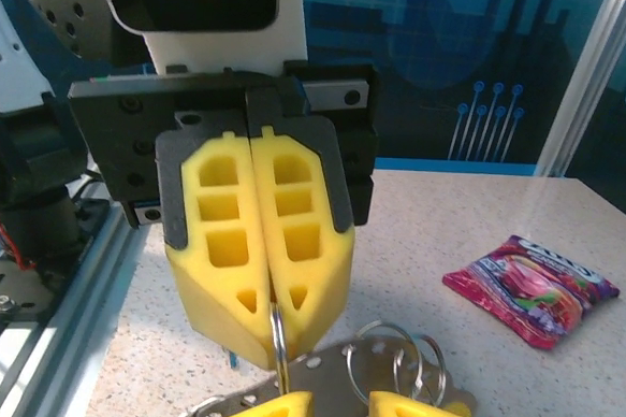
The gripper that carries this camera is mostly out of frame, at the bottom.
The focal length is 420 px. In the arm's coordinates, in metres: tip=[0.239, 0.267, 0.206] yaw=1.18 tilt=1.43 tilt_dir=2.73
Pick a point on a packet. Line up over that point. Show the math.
Packet: at (538, 290)
Spot straight below the gripper: below the image
Gap right in the image ≈ 0.228 m
Gap up in the image ≈ 0.274 m
Image right, in the arm's axes = (cos(yaw), sin(yaw)) = (cos(1.18), sin(1.18)) = (0.381, 0.925)
Image up, in the arm's axes = (-sin(yaw), cos(yaw)) = (-0.925, 0.381)
Move = gap right * image right + gap up * image up = 0.228 * (0.381, 0.925) + 0.274 * (-0.925, 0.381) = (-0.167, 0.315) m
Goal = tip + move = (0.239, 0.267) + (-0.167, 0.315) = (0.072, 0.582) m
Distance to move = sqrt((-0.167)^2 + 0.315^2) = 0.357 m
Lined up before moving (within 0.02 m)? 0.357 >= 0.02, so no
